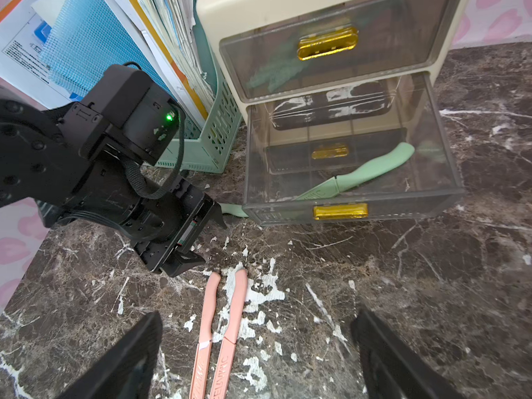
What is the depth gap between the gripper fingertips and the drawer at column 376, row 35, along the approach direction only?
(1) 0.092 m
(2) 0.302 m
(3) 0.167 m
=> 3
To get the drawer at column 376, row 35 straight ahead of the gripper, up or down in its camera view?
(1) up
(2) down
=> 1
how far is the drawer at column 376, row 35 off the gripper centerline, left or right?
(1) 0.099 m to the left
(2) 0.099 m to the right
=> 2
